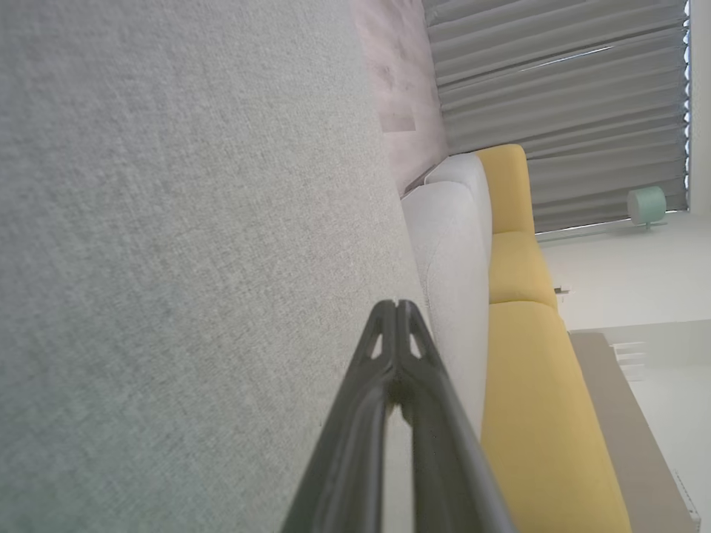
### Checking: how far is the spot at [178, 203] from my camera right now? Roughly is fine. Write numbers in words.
fourteen centimetres

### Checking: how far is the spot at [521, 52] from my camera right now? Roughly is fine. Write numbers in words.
three hundred eight centimetres

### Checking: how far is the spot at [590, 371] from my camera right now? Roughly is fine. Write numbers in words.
one hundred fifty-two centimetres

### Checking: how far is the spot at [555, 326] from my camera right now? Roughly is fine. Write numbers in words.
one hundred forty-two centimetres

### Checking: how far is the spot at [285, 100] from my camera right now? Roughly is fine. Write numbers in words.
twenty-one centimetres

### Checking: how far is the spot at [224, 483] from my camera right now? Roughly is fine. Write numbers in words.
fourteen centimetres

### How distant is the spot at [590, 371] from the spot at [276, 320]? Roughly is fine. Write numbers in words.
one hundred eighty centimetres

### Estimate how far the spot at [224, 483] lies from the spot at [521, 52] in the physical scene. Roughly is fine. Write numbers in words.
three hundred eighty-four centimetres

